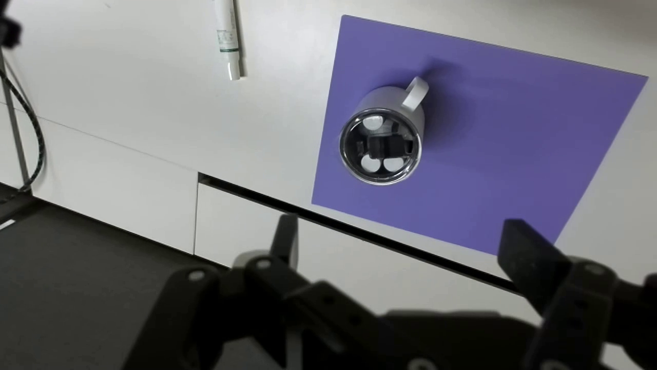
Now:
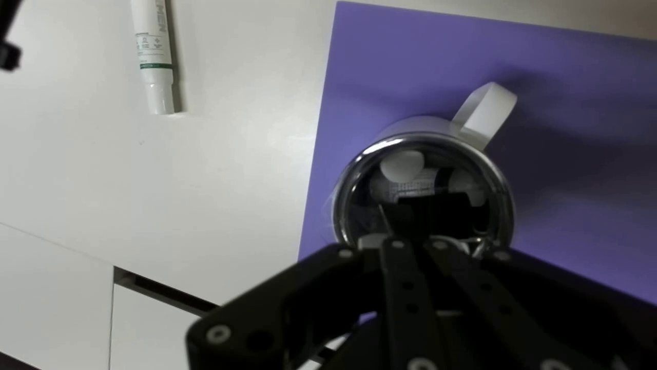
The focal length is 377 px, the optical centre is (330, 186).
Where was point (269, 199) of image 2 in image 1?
[299, 131]
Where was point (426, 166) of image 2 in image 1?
[384, 122]
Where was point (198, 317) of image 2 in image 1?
[254, 203]
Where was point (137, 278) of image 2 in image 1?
[211, 179]
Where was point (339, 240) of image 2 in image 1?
[342, 157]
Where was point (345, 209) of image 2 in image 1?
[345, 142]
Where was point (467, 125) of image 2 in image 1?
[403, 103]
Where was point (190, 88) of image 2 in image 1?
[249, 62]
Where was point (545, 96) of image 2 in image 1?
[456, 77]
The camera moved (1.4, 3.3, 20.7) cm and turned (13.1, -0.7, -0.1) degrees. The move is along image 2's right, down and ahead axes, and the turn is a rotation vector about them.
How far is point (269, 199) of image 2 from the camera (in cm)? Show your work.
Same point in image 1: (299, 131)
Lens distortion: small
With the camera's turn undone = (299, 131) rotated by (-13.1, 0.7, 0.1) degrees = (304, 218)
Shift in x = 304 - 269 = 35 px
Pixels from centre = 304 - 330 = -26 px
Depth = (focal length * move right - pixels from centre * move ahead) / shift = (377 * 1.4 - (-26) * 20.7) / 35 = (527.8 - (-538.2)) / 35 = 1066 / 35 = 30.5 cm
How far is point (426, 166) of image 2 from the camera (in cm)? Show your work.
Same point in image 1: (384, 122)
Lens distortion: small
With the camera's turn undone = (384, 122) rotated by (-13.1, 0.7, 0.1) degrees = (388, 209)
Shift in y = 209 - 166 = 43 px
Pixels from centre = 209 - 186 = 23 px
Depth = (focal length * move down - pixels from centre * move ahead) / shift = (377 * 3.3 - 23 * 20.7) / 43 = (1244.1 - 476.1) / 43 = 768 / 43 = 17.9 cm
